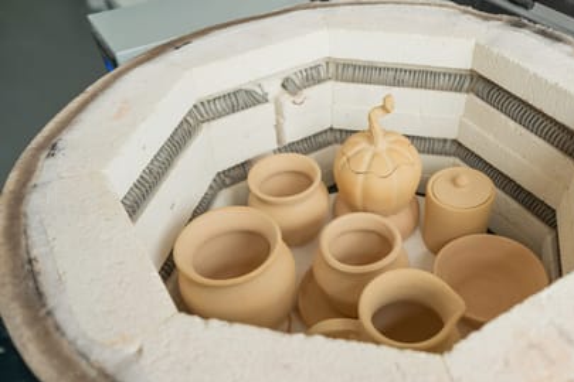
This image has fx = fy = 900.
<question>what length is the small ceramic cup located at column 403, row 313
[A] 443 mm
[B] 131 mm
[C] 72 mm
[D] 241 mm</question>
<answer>[B] 131 mm</answer>
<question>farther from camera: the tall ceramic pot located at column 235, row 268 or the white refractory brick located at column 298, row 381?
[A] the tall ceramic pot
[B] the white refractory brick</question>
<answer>[A] the tall ceramic pot</answer>
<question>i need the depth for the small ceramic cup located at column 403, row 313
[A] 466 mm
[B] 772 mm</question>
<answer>[B] 772 mm</answer>
